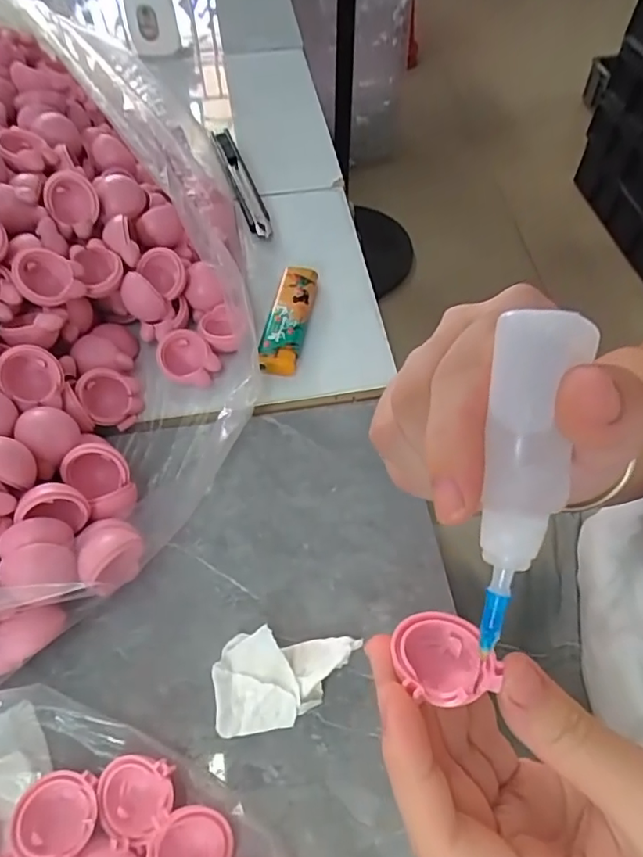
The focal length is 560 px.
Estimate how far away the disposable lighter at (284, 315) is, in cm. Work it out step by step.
Opposite edges: (301, 267), (273, 374)
Real size ≈ 6.6 cm
Size in pixels = sqrt((301 - 273)^2 + (374 - 267)^2) = 111 px
Distance = focal length * real size / size in pixels = 560 * 6.6 / 111 = 33.3 cm
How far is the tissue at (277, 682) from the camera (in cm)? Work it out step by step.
Opposite edges: (223, 647), (360, 647)
Real size ≈ 5.6 cm
Size in pixels = 360 - 223 = 137 px
Distance = focal length * real size / size in pixels = 560 * 5.6 / 137 = 22.9 cm
